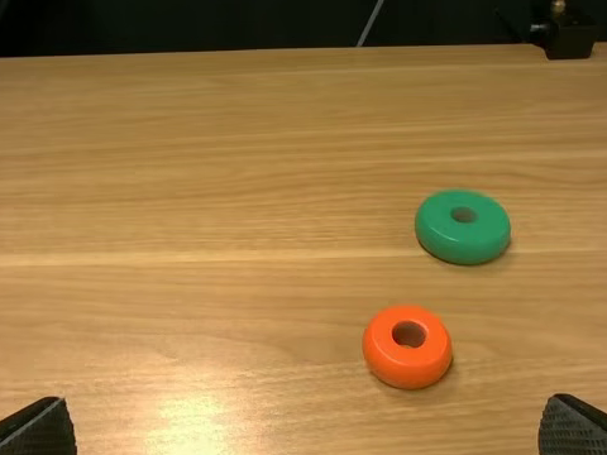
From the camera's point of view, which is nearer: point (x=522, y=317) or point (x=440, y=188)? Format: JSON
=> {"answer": "point (x=522, y=317)"}
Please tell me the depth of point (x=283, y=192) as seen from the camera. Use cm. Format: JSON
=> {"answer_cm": 36}
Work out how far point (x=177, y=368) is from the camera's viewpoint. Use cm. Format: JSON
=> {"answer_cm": 25}
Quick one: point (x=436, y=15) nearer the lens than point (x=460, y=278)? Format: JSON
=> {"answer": false}
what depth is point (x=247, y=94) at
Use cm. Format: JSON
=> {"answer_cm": 49}
